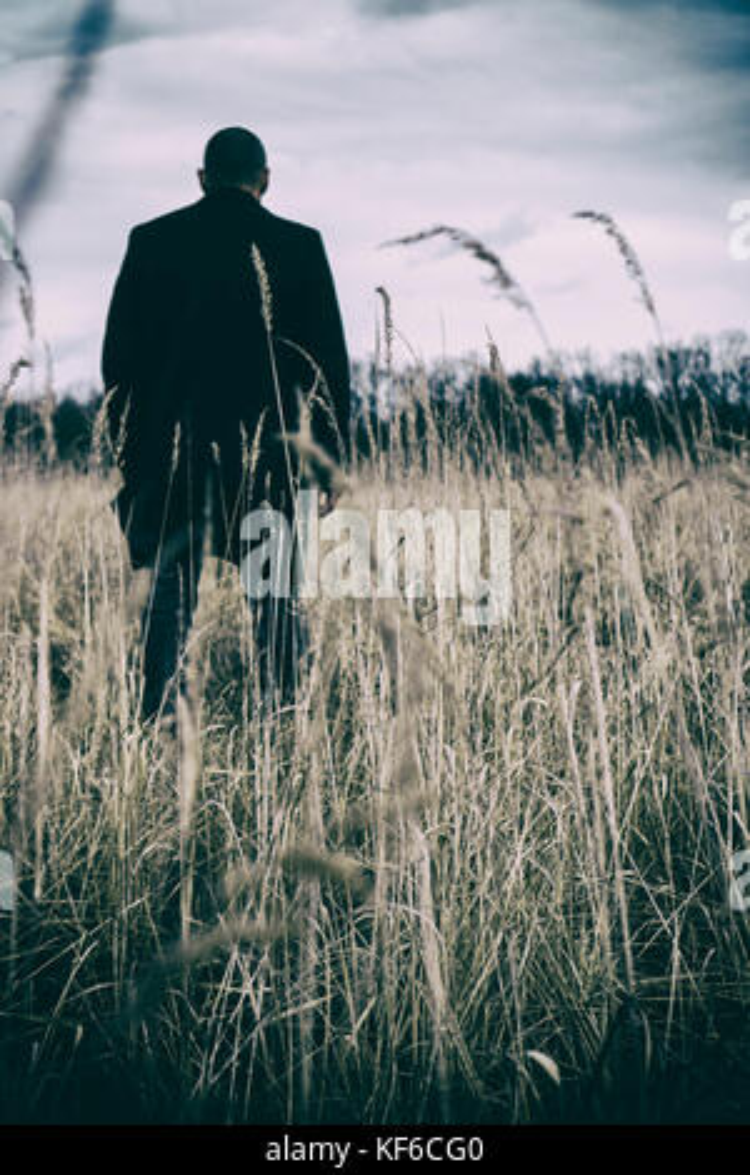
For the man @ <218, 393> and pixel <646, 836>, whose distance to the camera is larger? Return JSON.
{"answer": "man @ <218, 393>"}
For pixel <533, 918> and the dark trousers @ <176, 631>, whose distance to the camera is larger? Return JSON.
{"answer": "dark trousers @ <176, 631>"}
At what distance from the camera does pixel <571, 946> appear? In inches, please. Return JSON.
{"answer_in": 83.9}
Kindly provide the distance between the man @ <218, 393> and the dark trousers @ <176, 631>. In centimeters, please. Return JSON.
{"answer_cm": 62.9}
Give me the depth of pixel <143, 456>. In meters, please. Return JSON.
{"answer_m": 3.165}
